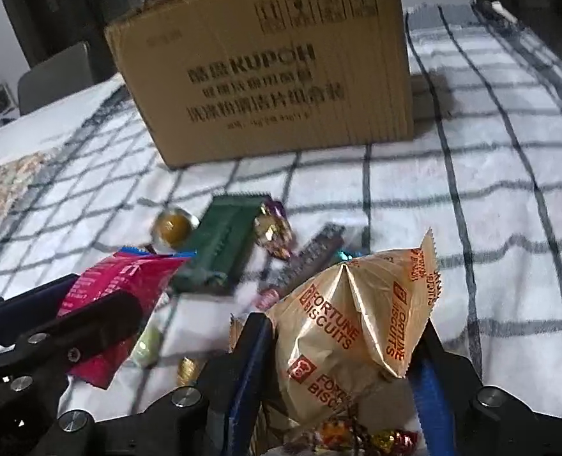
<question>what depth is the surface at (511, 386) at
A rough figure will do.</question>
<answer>14 cm or so.</answer>
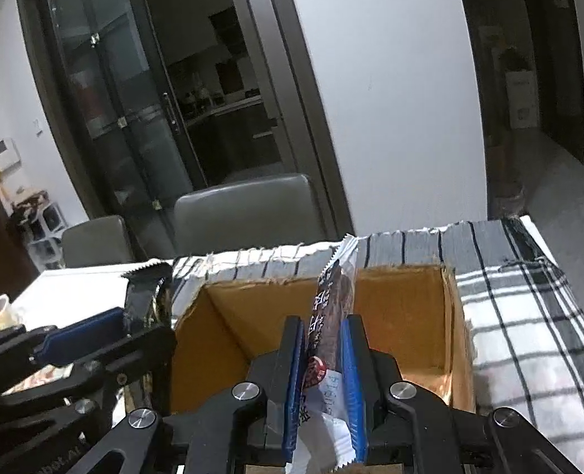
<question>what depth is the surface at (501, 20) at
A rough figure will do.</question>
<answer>231 cm or so.</answer>
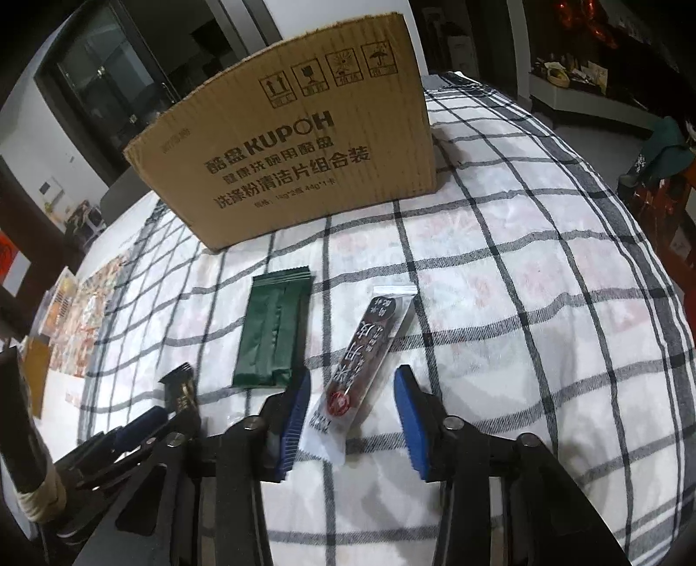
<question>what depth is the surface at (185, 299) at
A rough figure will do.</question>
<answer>24 cm or so.</answer>
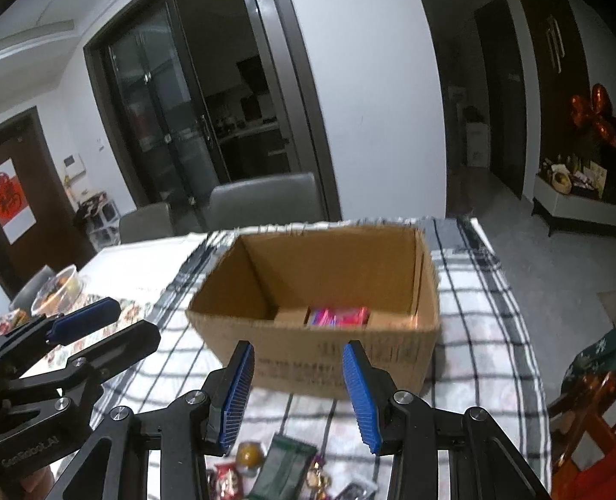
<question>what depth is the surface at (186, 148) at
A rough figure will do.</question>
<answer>156 cm or so.</answer>
